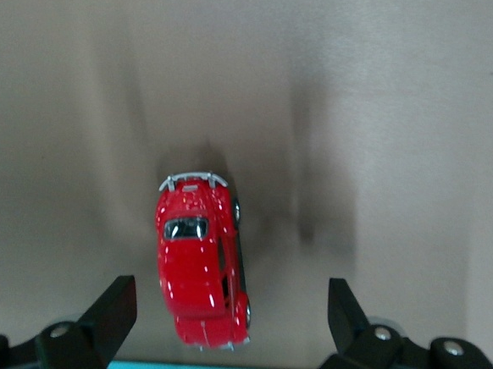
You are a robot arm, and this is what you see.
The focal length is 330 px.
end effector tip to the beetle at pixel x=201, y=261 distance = 22 mm.
